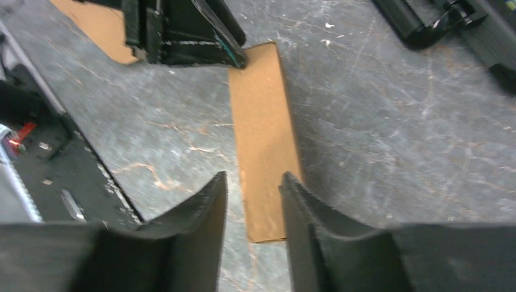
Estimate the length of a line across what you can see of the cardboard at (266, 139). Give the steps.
Physical size ≈ 17.7 cm
Opposite edges: (254, 47), (279, 239)
Apparent size = √((279 - 254)² + (239 - 47)²) = 194 px
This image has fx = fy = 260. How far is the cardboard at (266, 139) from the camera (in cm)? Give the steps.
Depth = focal length × physical size / apparent size = 260 × 17.7 / 194 = 23.7 cm
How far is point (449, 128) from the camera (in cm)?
28.3
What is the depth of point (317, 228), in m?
0.071
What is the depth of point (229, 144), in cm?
33.7
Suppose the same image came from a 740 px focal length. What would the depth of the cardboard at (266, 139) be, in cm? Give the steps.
Depth = focal length × physical size / apparent size = 740 × 17.7 / 194 = 67.5 cm
